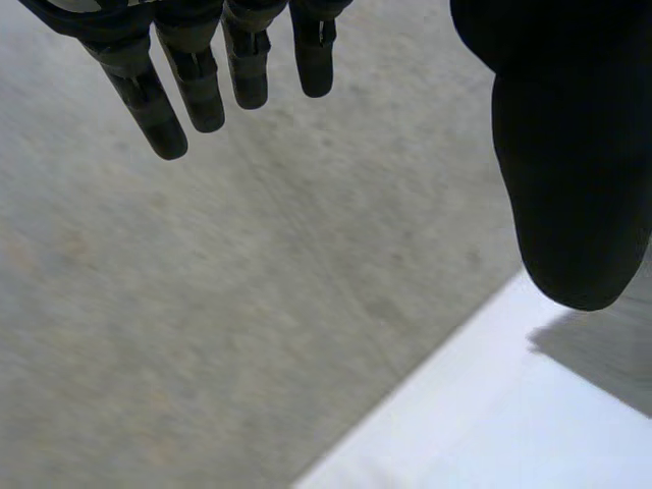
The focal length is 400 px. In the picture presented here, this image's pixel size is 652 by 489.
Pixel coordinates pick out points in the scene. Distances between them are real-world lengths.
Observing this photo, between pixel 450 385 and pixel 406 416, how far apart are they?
0.070 m

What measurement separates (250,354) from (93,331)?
0.190m

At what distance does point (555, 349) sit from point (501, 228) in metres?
0.256

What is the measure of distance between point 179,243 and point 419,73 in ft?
1.548

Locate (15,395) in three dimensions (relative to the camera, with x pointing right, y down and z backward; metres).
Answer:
(-0.351, 0.167, -0.447)

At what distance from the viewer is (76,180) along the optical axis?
0.492 meters

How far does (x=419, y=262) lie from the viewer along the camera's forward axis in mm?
619

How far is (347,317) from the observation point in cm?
57.3

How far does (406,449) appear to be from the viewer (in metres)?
0.464

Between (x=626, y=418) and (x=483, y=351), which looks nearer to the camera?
(x=626, y=418)

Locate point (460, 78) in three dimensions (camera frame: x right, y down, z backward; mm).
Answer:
(233, -294, -691)

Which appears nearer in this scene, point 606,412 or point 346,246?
point 606,412

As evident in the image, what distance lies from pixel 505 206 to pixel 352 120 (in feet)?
0.995

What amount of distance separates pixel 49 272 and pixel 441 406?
19.76 inches

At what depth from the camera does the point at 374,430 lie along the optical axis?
52.8cm

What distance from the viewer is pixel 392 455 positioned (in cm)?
46.8

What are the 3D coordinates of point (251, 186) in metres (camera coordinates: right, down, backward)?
(-0.105, -0.085, -0.555)

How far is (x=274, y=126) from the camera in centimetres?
57.7

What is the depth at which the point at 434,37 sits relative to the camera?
68.6 centimetres

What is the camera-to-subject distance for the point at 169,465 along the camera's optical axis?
483 mm
